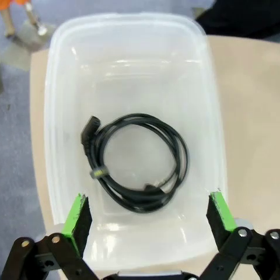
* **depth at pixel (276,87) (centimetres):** 40.1
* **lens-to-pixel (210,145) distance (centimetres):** 26.2
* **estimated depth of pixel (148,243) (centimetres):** 34.2
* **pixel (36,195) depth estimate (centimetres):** 115.0
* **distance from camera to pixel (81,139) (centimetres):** 31.2
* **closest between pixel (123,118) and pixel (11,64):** pixel (123,118)
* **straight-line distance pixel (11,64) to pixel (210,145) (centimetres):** 149.0
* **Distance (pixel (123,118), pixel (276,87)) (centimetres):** 35.3
